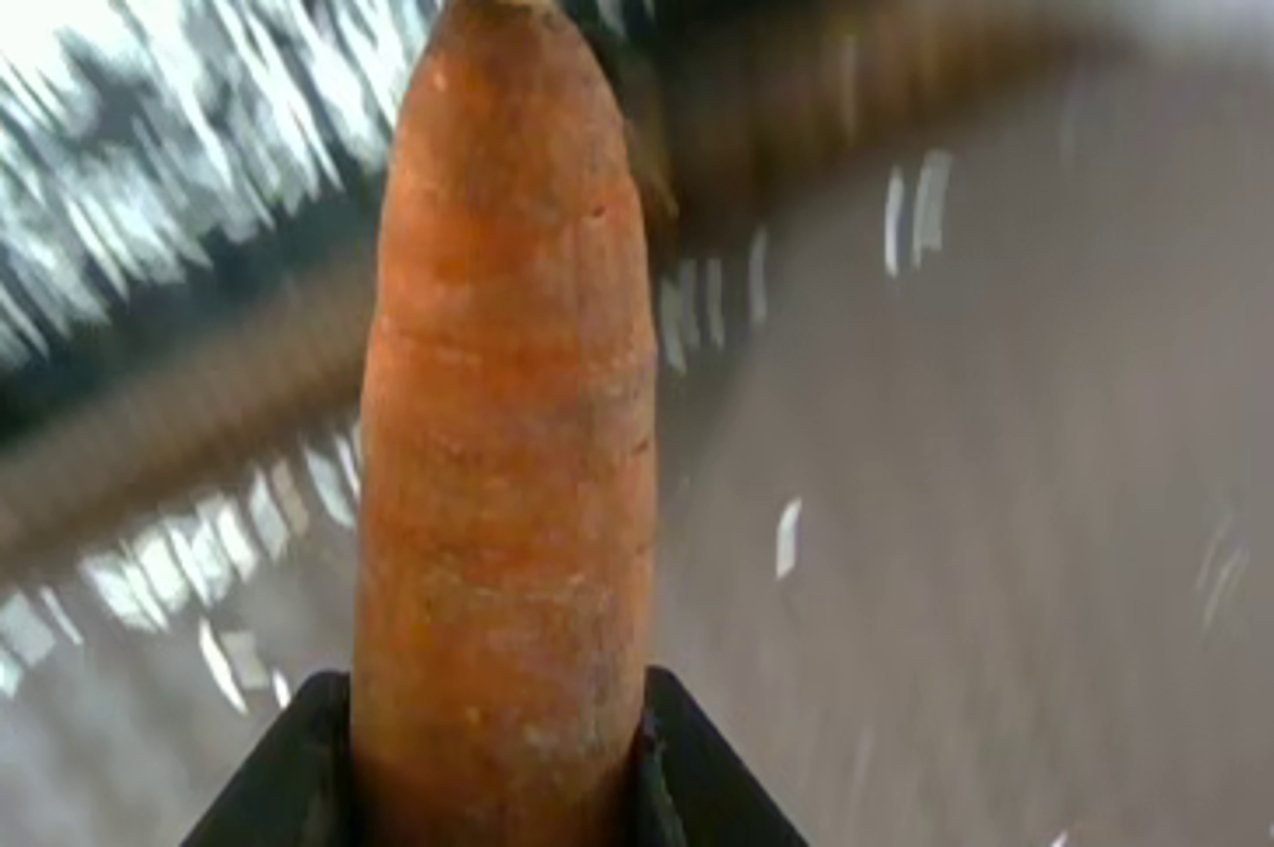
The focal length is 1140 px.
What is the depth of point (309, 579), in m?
0.216
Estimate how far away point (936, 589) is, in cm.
26.3
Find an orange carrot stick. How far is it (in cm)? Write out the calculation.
Position in the image: (509, 369)
Opposite edges: (364, 443), (651, 453)
Size in pixels = √((651 − 364)² + (453 − 443)²) = 287 px
Real size ≈ 2.1 cm
Depth = focal length × real size / size in pixels = 1140 × 2.1 / 287 = 8.3 cm
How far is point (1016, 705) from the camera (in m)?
0.281
